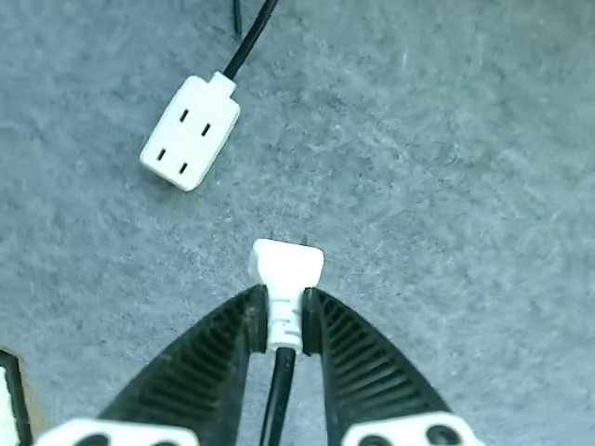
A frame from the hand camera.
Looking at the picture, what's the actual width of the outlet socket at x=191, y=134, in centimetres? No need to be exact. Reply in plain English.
Side to side, the width of the outlet socket at x=191, y=134 is about 3 centimetres.
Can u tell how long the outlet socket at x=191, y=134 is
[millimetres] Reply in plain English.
Taking its longest dimension, the outlet socket at x=191, y=134 measures about 58 millimetres.
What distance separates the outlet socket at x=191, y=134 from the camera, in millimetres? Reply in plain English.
The outlet socket at x=191, y=134 appears at a camera distance of 206 millimetres.
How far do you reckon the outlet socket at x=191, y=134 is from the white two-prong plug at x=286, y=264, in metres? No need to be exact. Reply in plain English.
In the real scene, the outlet socket at x=191, y=134 and the white two-prong plug at x=286, y=264 are separated by 0.10 metres, point to point.
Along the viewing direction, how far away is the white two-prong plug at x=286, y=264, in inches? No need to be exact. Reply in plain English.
From where the picture was taken, the white two-prong plug at x=286, y=264 is about 5 inches away.
